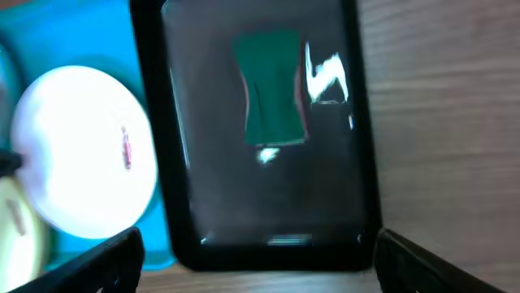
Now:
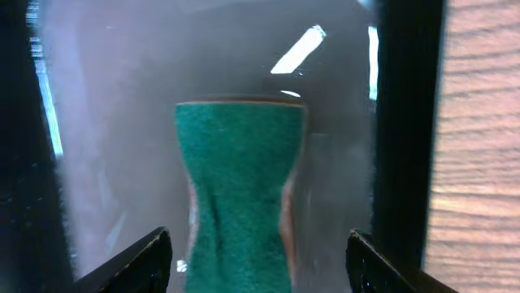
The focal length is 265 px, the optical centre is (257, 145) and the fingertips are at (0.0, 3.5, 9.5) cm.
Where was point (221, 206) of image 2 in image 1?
[260, 87]
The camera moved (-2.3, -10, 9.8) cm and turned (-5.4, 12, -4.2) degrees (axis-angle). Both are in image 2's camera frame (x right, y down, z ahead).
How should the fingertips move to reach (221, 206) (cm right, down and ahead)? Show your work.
Same point in image 1: (260, 87)
Lens distortion: small
Corrected for the turn = (260, 87) rotated by (5.4, -12, 4.2) degrees = (209, 57)
Disparity in y = 57 - 206 = -149 px
Pixels from centre = 57 - 145 = -88 px
Depth = (focal length * move down - pixels from centre * move ahead) / disparity = (265 * (-10) - (-88) * 9.8) / (-149) = (-2650 - (-862.4)) / (-149) = -1787.6 / (-149) = 12.0 cm
Right of the camera = (x - centre x) * depth / focal length = (221 - 257) * 12.0 / 265 = -1.6 cm
Down from the camera = (y - centre y) * depth / focal length = (206 - 145) * 12.0 / 265 = 2.8 cm
Offset = (right, down, depth) - fingertips = (-1.6, 2.8, 12.0) - (0.0, 3.5, 9.5) = (-1.6, -0.7, 2.5) cm
Between the fingers? no
